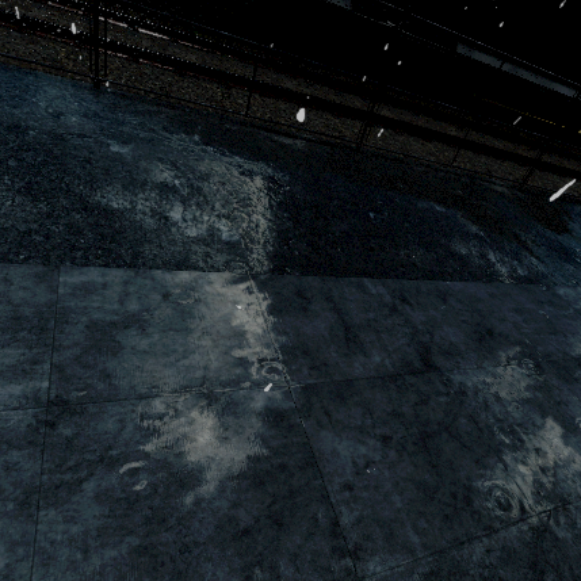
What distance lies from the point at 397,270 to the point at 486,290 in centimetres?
118

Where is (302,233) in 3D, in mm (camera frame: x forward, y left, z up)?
(5487, -183, 698)

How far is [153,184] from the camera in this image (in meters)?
5.17

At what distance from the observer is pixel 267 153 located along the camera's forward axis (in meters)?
6.60

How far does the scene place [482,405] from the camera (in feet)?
10.7

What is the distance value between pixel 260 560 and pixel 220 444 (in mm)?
659

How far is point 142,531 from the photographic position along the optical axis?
2.06m

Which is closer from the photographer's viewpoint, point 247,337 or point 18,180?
point 247,337

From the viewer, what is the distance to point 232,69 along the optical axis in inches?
359

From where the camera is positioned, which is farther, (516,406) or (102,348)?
(516,406)

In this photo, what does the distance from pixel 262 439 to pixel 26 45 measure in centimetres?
692

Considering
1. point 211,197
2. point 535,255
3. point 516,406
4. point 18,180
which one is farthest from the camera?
point 535,255

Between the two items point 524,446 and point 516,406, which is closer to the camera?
point 524,446

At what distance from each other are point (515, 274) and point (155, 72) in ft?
21.5

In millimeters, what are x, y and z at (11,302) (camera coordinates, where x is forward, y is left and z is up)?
(2980, 1731, -89)

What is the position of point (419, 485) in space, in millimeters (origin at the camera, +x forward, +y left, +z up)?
(2564, -810, -1222)

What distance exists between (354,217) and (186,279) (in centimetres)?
307

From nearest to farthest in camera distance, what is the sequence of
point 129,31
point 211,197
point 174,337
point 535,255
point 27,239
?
1. point 174,337
2. point 27,239
3. point 211,197
4. point 535,255
5. point 129,31

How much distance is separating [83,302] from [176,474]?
144 cm

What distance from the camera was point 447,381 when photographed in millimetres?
3399

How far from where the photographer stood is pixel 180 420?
257 cm

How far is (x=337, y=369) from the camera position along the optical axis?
3.21m

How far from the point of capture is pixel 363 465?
2.59 meters
